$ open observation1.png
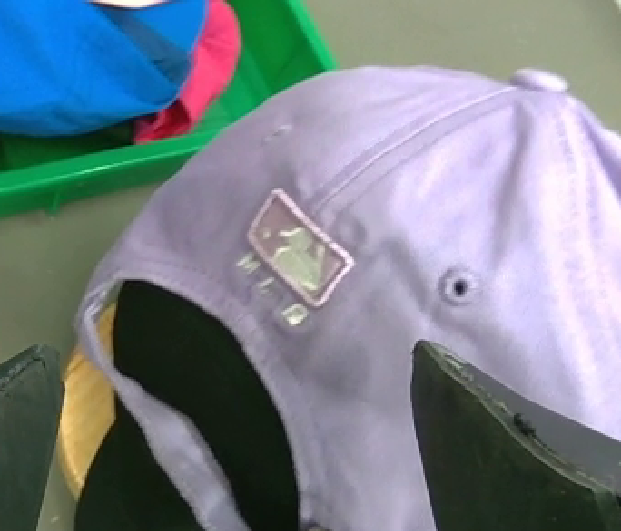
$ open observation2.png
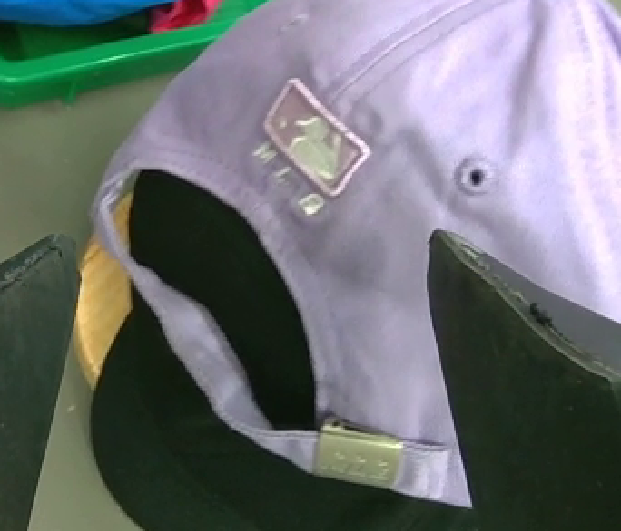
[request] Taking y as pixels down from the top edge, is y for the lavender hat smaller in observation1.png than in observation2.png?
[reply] No
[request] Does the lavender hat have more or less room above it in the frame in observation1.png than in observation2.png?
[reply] More
